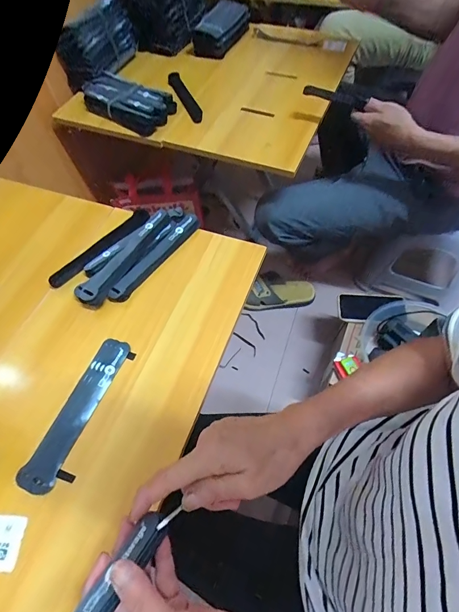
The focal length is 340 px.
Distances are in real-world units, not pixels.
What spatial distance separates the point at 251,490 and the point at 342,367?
0.574 meters

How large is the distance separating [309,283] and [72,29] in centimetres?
88.6

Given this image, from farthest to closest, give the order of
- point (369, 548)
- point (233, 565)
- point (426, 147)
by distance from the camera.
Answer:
1. point (426, 147)
2. point (233, 565)
3. point (369, 548)

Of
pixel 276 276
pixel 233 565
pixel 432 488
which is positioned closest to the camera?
pixel 432 488

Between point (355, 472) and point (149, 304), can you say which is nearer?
point (355, 472)

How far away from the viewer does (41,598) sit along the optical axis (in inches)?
13.34

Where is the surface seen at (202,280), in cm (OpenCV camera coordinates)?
(-4.2, -4.0, 51.8)

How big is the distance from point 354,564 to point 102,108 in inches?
35.68

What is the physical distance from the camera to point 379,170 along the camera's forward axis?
0.786 metres

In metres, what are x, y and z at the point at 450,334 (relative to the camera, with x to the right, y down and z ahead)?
(0.198, 0.026, 0.301)

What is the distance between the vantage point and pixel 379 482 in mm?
294

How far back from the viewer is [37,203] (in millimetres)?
635

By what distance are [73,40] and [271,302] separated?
2.699ft

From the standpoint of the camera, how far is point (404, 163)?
29.21 inches

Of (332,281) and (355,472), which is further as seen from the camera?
(332,281)

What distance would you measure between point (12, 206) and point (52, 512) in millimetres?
532

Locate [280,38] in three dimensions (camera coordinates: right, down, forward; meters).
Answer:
(0.139, -0.723, 0.910)

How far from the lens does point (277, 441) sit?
259 mm

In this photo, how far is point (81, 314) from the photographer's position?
0.516 metres

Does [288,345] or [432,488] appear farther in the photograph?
[288,345]

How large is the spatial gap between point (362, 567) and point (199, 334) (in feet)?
1.009

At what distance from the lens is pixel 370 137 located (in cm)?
70.1

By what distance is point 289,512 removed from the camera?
51.1cm
